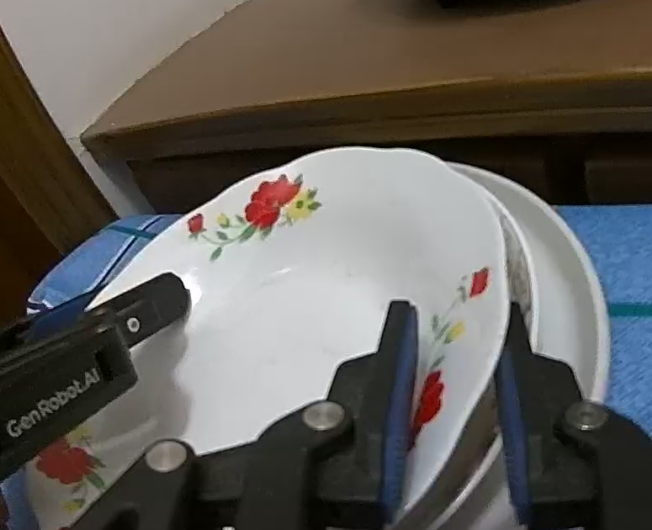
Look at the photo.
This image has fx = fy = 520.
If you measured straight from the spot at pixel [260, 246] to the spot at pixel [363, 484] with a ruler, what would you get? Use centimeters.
14.4 centimeters

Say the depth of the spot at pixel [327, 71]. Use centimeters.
26.3 centimeters

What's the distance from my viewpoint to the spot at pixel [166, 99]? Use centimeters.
35.3 centimeters

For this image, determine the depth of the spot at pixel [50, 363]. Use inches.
4.6 inches

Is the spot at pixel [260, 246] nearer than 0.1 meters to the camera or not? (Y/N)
N

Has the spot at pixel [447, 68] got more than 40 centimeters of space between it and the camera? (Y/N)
N

